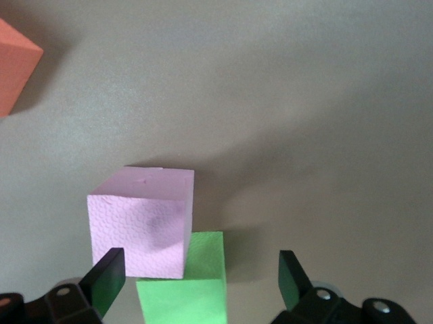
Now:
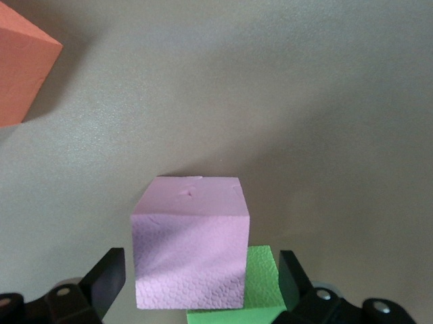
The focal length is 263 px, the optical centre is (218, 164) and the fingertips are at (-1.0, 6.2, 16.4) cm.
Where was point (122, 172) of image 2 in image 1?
[94, 161]
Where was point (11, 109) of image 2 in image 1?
[0, 104]
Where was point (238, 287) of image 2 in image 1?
[177, 260]
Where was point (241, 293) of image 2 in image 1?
[180, 265]
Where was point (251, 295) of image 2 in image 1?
[193, 270]
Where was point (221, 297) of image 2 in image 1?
[164, 268]
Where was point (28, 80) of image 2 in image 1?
[13, 80]
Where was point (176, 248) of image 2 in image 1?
[125, 224]
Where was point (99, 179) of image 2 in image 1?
[74, 167]
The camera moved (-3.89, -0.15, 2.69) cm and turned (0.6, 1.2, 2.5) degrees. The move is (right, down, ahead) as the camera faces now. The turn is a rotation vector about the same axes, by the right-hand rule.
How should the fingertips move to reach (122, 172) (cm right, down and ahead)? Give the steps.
In image 1: (94, 161)
Lens distortion: small
Corrected for the turn = (94, 161) rotated by (-0.6, -1.2, -2.5) degrees = (87, 169)
Parallax in x = 87 - 122 = -35 px
Pixels from centre = 87 - 218 = -131 px
Depth = (focal length * move right - pixels from centre * move ahead) / parallax = (263 * (-3.89) - (-131) * 2.69) / (-35) = (-1023.07 - (-352.39)) / (-35) = -670.68 / (-35) = 19.2 cm
Right of the camera = (x - centre x) * depth / focal length = (122 - 218) * 19.2 / 263 = -7.0 cm
Down from the camera = (y - centre y) * depth / focal length = (172 - 164) * 19.2 / 263 = 0.6 cm
From the fingertips = (right, down, depth) - fingertips = (-7.0, 0.6, 19.2) - (-1.0, 6.2, 16.4) = (-6.0, -5.6, 2.8) cm
Is that point where the fingertips would close? no
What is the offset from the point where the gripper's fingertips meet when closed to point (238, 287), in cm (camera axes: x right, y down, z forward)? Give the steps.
In image 1: (177, 260)
Lens distortion: small
Corrected for the turn = (177, 260) rotated by (-0.6, -1.2, -2.5) degrees = (175, 265)
Parallax in x = 175 - 238 = -63 px
Pixels from centre = 175 - 218 = -43 px
Depth = (focal length * move right - pixels from centre * move ahead) / parallax = (263 * (-3.89) - (-43) * 2.69) / (-63) = (-1023.07 - (-115.67)) / (-63) = -907.4 / (-63) = 14.4 cm
Right of the camera = (x - centre x) * depth / focal length = (238 - 218) * 14.4 / 263 = 1.1 cm
Down from the camera = (y - centre y) * depth / focal length = (287 - 164) * 14.4 / 263 = 6.7 cm
From the fingertips = (right, down, depth) - fingertips = (1.1, 6.7, 14.4) - (-1.0, 6.2, 16.4) = (2.1, 0.5, -2.0) cm
Is that point where the fingertips would close? maybe
